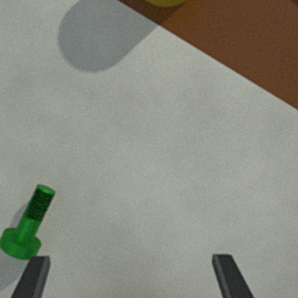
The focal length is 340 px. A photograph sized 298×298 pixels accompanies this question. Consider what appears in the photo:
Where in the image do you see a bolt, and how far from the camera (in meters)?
(27, 226), 0.185 meters

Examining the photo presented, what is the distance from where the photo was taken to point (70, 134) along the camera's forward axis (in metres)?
0.201

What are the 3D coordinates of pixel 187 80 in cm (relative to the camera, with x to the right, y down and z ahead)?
(2.1, -3.9, 19.5)

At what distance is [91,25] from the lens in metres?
0.202

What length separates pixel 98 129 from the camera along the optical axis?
20.0 centimetres

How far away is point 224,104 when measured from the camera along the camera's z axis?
19.2 cm

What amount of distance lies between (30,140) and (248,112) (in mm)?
127

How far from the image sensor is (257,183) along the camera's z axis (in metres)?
0.189

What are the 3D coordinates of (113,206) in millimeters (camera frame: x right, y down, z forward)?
(-21, 33, 197)

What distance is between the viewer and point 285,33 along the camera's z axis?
0.192 metres

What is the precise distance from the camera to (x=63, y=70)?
0.666 feet

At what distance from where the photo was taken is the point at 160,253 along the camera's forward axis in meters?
0.194
